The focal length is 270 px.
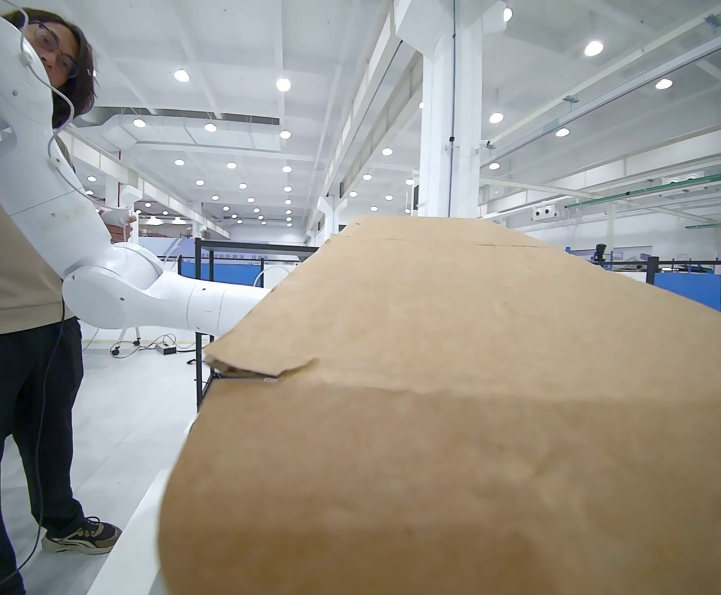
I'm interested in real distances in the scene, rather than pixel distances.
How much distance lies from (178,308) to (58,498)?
2.920ft

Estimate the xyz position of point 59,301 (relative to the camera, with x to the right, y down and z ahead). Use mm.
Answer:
(-650, 9, 634)

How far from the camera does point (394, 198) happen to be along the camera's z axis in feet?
16.482

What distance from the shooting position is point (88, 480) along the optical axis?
3.789 feet

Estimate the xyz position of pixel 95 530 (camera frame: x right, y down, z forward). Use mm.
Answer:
(-784, 772, 852)

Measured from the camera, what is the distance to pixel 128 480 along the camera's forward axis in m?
1.188

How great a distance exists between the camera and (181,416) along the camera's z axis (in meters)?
1.721

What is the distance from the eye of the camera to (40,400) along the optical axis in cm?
62.2

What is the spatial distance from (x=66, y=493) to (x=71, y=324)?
0.543m

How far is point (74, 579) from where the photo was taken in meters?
0.735

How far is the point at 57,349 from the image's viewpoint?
63.6cm

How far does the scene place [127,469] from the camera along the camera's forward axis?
1.252m

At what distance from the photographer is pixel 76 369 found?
0.691m

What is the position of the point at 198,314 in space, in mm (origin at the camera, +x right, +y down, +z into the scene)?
(-209, 27, 419)
